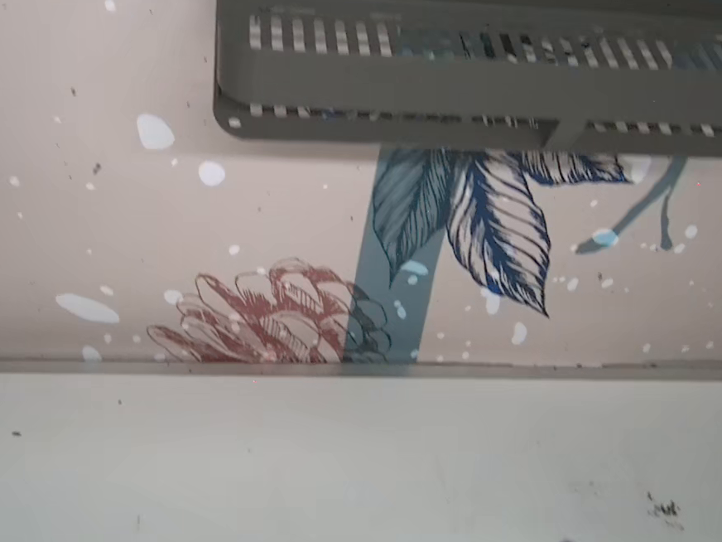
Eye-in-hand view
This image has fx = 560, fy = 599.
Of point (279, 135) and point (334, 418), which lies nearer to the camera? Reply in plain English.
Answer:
Of point (279, 135) and point (334, 418), the camera is closer to point (279, 135).
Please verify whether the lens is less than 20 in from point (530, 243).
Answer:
no
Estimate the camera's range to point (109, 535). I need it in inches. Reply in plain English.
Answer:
The depth of point (109, 535) is 17.3 in.
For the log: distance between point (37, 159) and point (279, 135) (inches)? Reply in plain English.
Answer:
The vector from point (37, 159) to point (279, 135) has a length of 10.4 in.
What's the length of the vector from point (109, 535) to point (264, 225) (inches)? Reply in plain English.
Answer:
The real-world distance between point (109, 535) and point (264, 225) is approximately 11.3 in.
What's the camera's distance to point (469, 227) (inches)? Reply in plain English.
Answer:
Seen from the camera, point (469, 227) lies at a depth of 23.2 in.
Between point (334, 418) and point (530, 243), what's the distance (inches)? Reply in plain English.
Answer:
The straight-line distance between point (334, 418) and point (530, 243) is 10.3 in.
